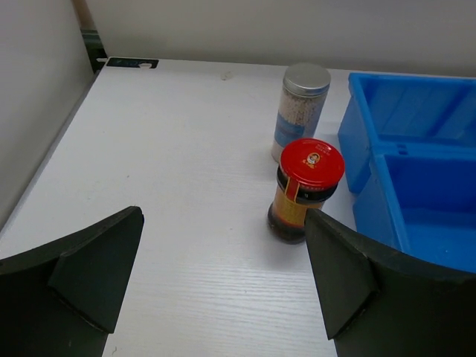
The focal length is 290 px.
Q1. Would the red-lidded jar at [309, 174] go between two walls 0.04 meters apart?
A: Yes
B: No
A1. B: No

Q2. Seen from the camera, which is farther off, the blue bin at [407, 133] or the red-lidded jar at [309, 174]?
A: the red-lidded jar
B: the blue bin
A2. B: the blue bin

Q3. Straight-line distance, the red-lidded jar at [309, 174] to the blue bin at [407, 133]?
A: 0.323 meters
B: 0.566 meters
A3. A: 0.323 meters

